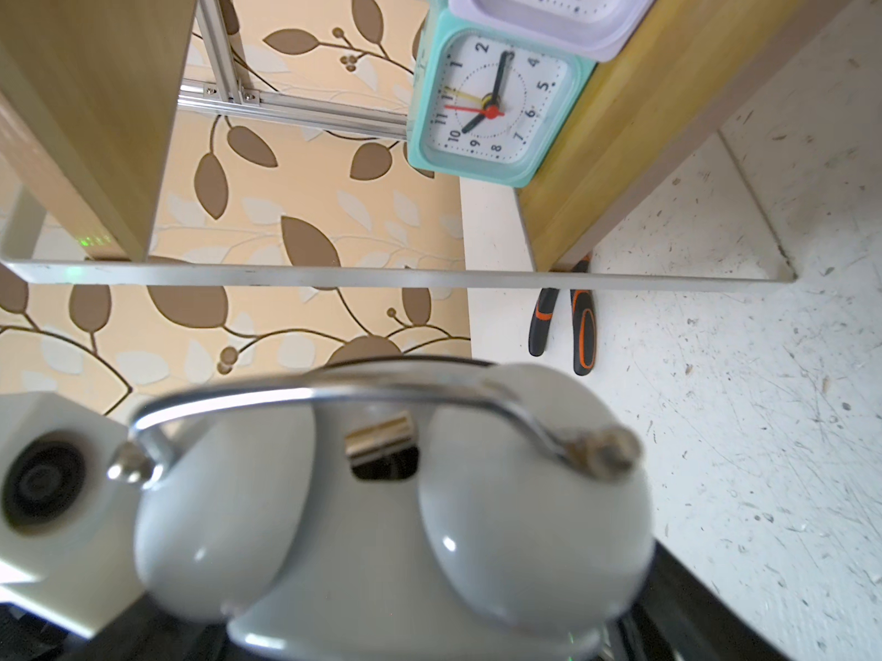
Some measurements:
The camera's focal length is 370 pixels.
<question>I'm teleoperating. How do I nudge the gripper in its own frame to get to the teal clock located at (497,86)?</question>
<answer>2.7 centimeters to the right, 10.0 centimeters up, 9.4 centimeters forward</answer>
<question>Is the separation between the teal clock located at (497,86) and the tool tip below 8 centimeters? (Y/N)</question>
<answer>N</answer>
